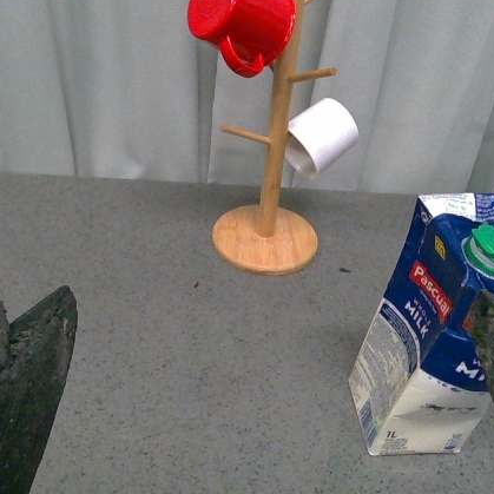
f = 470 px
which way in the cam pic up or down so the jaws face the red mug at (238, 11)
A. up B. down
A
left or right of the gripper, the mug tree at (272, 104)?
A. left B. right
B
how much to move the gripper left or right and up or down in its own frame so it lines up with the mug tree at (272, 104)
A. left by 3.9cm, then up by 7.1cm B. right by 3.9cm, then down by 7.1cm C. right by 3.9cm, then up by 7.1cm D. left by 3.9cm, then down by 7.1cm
B
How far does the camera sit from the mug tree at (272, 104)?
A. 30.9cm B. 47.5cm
B
